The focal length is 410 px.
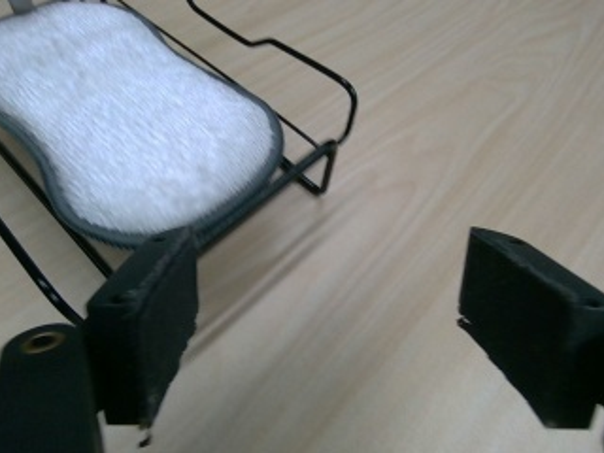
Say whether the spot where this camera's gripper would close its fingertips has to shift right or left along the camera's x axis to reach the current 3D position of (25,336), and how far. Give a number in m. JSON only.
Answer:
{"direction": "left", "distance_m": 0.053}

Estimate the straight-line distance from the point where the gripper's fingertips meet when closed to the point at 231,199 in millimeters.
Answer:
60

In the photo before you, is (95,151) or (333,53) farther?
(333,53)

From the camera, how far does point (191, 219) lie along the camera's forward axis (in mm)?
150

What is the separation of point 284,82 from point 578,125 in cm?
19.7

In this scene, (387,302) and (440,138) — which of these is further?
(440,138)

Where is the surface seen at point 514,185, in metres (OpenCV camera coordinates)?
(0.123, -0.024, 0.238)

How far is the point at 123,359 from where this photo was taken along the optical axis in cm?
6.6

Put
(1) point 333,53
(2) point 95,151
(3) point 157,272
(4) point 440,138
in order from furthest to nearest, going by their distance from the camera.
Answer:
(1) point 333,53
(4) point 440,138
(2) point 95,151
(3) point 157,272

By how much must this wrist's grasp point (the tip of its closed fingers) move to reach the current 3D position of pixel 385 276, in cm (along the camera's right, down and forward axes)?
(3.3, 1.8, 8.7)

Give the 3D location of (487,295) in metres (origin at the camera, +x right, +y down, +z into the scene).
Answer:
(0.040, 0.015, 0.089)

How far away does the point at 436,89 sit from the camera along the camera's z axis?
277mm

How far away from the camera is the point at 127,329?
2.54 inches

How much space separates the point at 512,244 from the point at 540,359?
2.4 cm

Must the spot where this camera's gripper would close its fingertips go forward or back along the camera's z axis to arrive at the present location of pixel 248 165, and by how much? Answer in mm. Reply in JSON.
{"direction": "forward", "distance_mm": 53}

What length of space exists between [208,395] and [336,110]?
18.0cm

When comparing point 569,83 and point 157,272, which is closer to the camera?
point 157,272

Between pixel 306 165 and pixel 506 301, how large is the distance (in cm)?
10.7

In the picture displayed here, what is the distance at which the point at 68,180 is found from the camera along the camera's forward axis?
0.497 ft

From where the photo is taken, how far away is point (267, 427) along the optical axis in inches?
6.29

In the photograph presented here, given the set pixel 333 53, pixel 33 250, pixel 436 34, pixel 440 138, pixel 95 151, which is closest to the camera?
pixel 95 151

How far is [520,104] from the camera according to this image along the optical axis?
10.92 inches

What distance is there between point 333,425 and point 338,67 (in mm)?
224

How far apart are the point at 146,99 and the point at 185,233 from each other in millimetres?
107

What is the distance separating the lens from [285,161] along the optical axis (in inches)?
9.00

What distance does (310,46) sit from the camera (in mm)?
290

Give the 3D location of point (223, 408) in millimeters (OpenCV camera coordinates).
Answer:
(-31, 73, 162)
